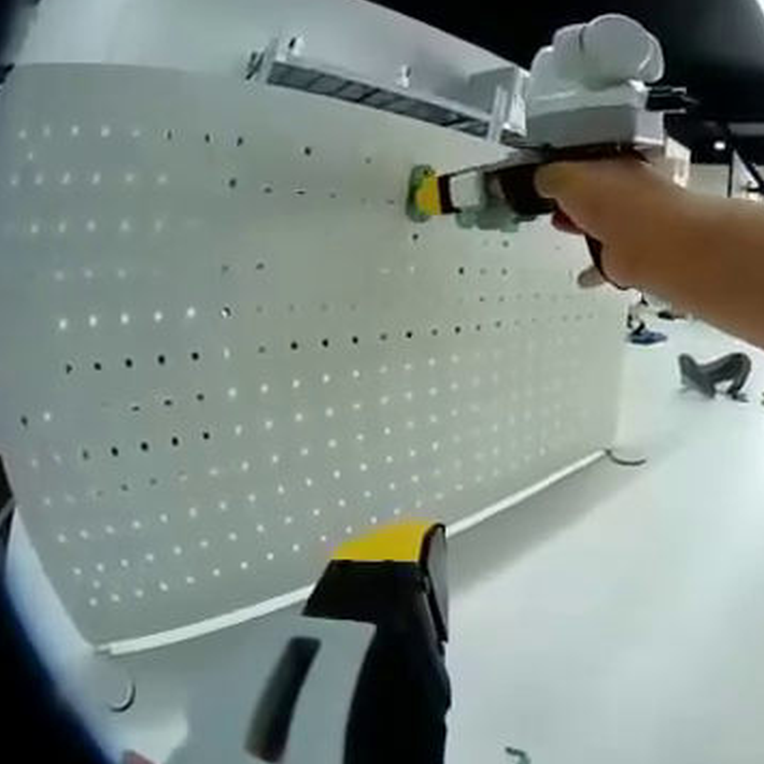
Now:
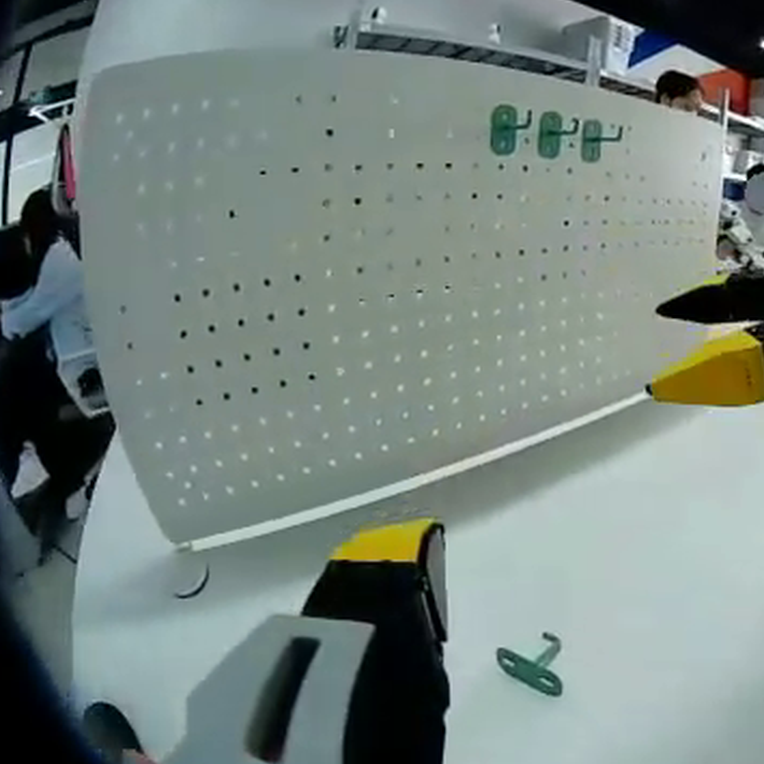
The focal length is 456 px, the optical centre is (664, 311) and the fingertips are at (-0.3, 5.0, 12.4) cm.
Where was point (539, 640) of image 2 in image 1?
[506, 756]
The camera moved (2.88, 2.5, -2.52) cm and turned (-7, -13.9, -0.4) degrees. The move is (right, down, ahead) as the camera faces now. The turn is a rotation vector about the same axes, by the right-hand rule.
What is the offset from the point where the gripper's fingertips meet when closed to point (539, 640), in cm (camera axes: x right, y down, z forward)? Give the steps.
Match in image 1: (506, 756)
Lens distortion: too large to triangulate
Depth ≈ 22.7 cm
Right of the camera ≈ -7.9 cm
Down from the camera ≈ 20.9 cm
From the fingertips = (right, down, depth) - fingertips = (-7.9, 20.9, 22.7) - (-0.3, 5.0, 12.4) = (-7.6, 15.9, 10.3) cm
Between the fingers? no
